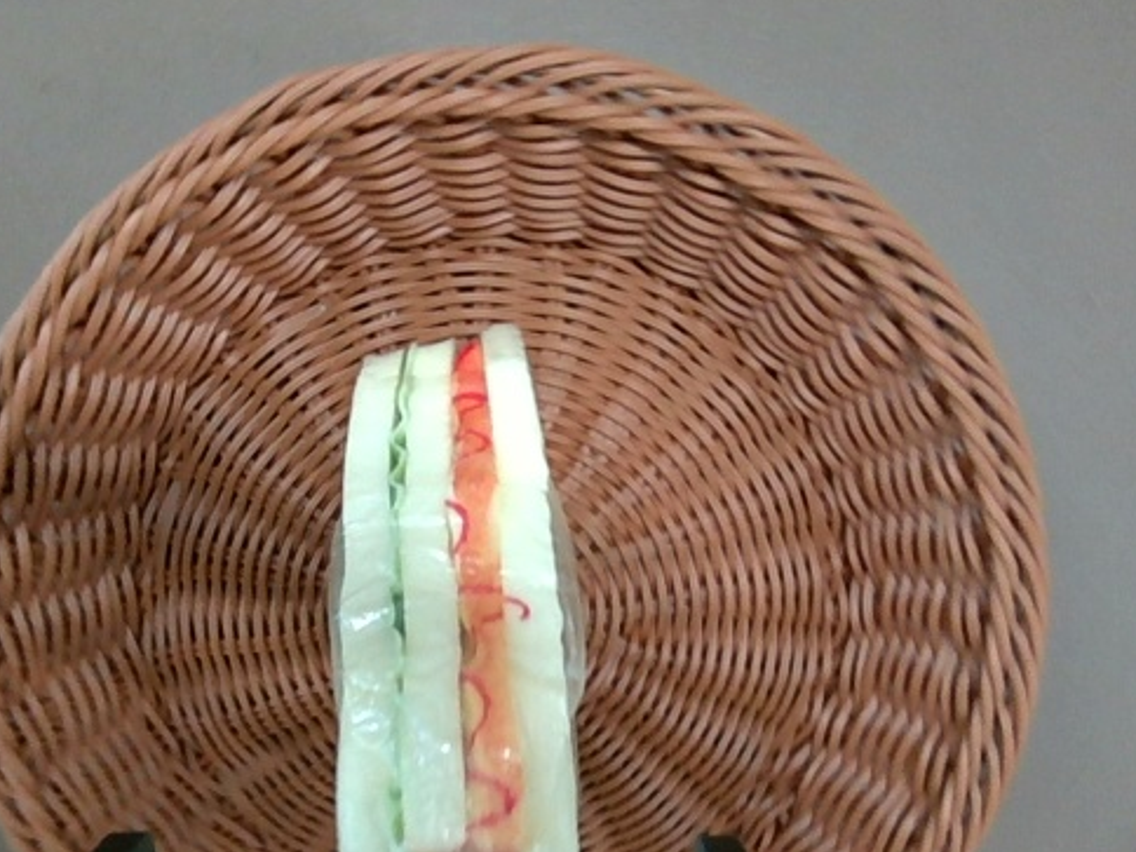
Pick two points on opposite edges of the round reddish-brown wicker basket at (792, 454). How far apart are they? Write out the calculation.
Actual span ≈ 29.0 cm
Edge pixels: (17, 847), (959, 296)
Span in the image = √((959 - 17)² + (847 - 296)²) = 1091 px
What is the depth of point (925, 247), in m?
0.221
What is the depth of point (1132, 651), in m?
0.301
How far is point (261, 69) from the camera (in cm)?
26.6
